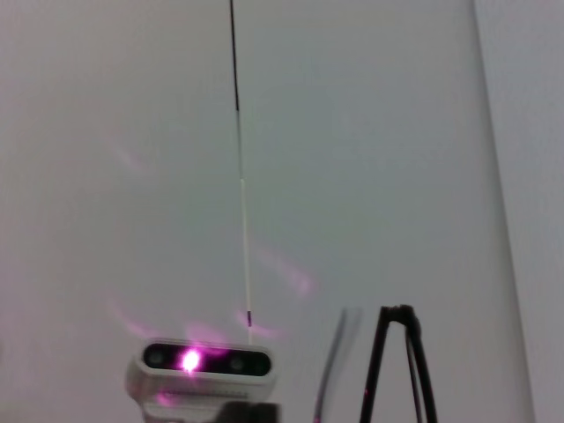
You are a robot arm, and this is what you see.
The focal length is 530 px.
Q: dist the surface at <117, 87> to the surface at <229, 163>?
A: 14.8 cm
B: 26.2 cm
A: A
Q: Estimate how far the surface at <221, 110> lies from the surface at <313, 330> in the physical scene.
A: 26.6 cm
B: 12.9 cm
A: A
Q: Depth estimate for the surface at <263, 134>, please.
A: 60.7 cm
B: 38.1 cm
C: 153.9 cm
D: 96.6 cm
A: A
Q: For this image, is the surface at <229, 163> less than 26 cm away from the camera?
A: Yes
B: No
A: B
Q: the depth at the surface at <117, 87>?
A: 18.3 cm
B: 33.0 cm
C: 59.3 cm
D: 10.2 cm
A: C
Q: From the camera, how far is the surface at <361, 244>?
A: 119.9 cm
B: 60.3 cm
A: B
Q: What is the depth value of the surface at <221, 110>?
A: 38.1 cm
B: 24.0 cm
C: 60.4 cm
A: C
Q: What's the range from the camera to the surface at <90, 32>?
A: 60.0 cm
B: 33.4 cm
A: A
